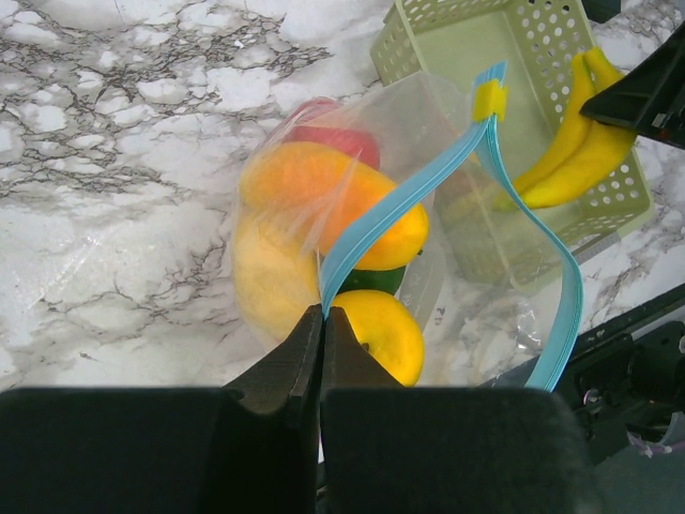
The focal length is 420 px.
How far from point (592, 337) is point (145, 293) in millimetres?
510

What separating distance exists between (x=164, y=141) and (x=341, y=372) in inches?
13.49

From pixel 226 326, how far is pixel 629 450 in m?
0.526

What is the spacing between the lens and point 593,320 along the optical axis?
0.521 metres

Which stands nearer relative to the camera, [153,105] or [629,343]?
[153,105]

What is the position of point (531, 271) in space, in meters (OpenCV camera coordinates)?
(0.172, 0.009, 0.388)

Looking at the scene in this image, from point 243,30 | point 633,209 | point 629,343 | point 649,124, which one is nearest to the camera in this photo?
point 649,124

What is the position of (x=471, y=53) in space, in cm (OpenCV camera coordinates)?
(14.3, -23.8, 47.4)

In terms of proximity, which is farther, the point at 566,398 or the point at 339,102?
the point at 566,398

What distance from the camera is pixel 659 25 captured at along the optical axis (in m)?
0.587

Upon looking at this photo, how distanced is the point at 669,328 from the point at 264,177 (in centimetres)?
59.2

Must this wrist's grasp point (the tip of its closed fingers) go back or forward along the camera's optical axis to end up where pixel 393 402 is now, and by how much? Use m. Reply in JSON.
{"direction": "back", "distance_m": 0.117}

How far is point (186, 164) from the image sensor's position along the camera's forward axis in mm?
368

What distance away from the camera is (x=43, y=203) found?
0.331 meters

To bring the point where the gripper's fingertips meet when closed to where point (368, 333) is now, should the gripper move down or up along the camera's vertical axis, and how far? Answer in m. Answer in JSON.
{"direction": "down", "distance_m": 0.023}

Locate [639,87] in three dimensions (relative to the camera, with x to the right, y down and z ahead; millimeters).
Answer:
(230, -137, 325)

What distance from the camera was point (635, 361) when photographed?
0.518 m

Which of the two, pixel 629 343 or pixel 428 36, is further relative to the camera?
pixel 629 343

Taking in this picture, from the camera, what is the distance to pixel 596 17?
0.537m

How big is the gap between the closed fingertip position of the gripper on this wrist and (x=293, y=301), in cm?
10.5

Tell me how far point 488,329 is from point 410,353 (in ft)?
0.821

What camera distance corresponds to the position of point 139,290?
35.1 centimetres

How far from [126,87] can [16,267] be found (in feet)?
0.562

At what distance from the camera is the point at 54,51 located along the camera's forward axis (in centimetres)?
33.8

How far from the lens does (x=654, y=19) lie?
0.584m

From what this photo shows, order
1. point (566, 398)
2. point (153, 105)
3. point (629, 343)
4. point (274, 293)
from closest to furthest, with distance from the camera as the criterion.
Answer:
point (274, 293), point (153, 105), point (566, 398), point (629, 343)

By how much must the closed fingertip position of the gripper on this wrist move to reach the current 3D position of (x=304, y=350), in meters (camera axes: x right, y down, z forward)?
(-0.003, 0.002, -0.049)
